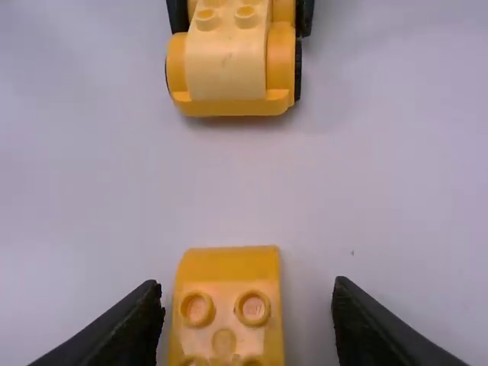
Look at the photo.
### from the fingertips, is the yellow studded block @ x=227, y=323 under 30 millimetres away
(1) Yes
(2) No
1

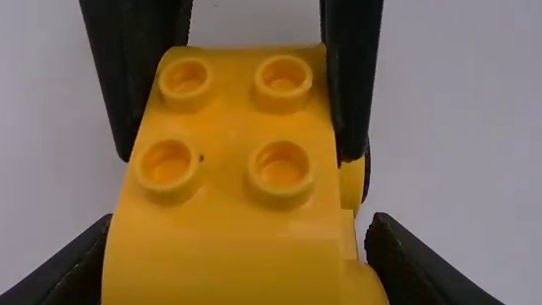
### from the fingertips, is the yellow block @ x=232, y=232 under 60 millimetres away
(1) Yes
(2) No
1

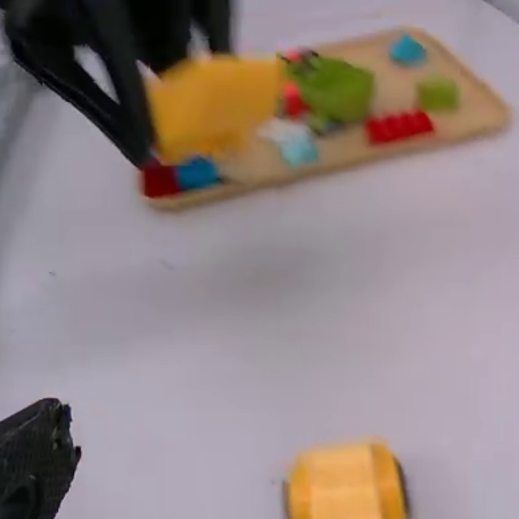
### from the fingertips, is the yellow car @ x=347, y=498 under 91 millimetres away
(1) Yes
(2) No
2

